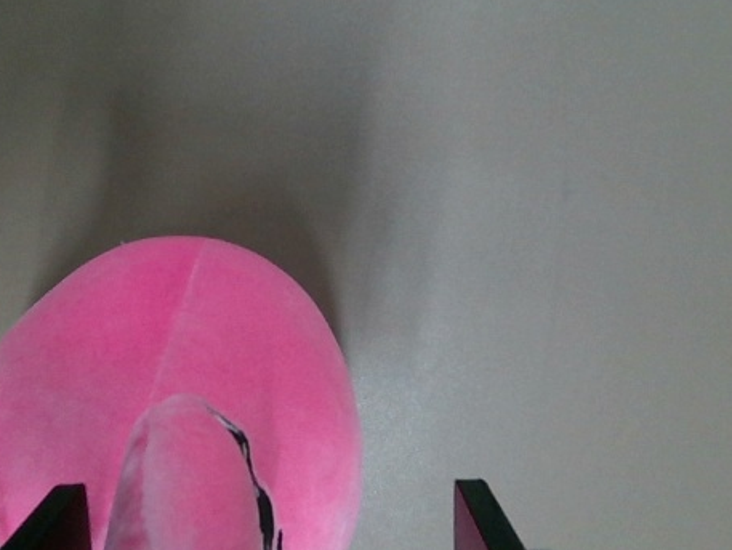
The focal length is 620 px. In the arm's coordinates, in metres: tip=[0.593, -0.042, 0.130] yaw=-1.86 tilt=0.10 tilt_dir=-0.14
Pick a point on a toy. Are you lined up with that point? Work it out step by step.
Toy: pixel (167, 427)
Where the gripper would land: (272, 493)
Offset right in the image ~ -0.017 m
Offset up in the image ~ 0.027 m
Image right, in the arm's axes = (cos(yaw), sin(yaw)) = (cos(-1.86), sin(-1.86)) = (-0.285, -0.958)
Image up, in the arm's axes = (-sin(yaw), cos(yaw)) = (0.958, -0.285)
Move = offset right * image right + offset up * image up = -0.017 * (-0.285, -0.958) + 0.027 * (0.958, -0.285) = (0.031, 0.009) m
Goal = tip + move = (0.593, -0.042) + (0.031, 0.009) = (0.624, -0.033) m
Length of the move = sqrt(0.031**2 + 0.009**2) = 0.032 m
Lined up (within 0.02 m)? 0.032 >= 0.02, so no
